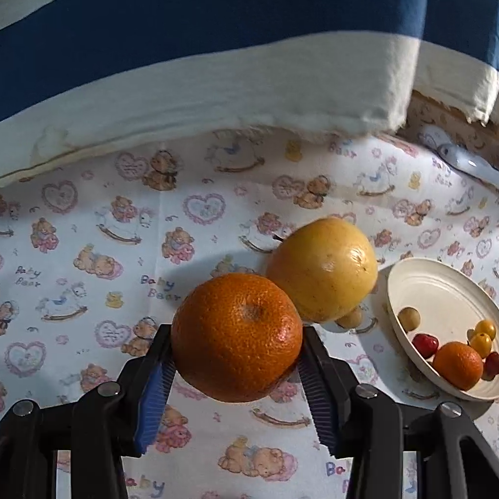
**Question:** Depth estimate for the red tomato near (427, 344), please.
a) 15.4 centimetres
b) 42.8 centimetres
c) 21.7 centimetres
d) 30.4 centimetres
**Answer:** c) 21.7 centimetres

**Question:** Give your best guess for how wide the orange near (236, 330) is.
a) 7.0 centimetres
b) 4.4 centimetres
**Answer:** b) 4.4 centimetres

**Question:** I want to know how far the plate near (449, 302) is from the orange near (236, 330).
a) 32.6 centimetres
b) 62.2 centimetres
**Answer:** a) 32.6 centimetres

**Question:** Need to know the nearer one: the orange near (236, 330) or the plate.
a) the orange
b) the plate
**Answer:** a) the orange

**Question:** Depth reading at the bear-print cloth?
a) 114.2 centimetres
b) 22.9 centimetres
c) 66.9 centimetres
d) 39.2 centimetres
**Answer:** b) 22.9 centimetres

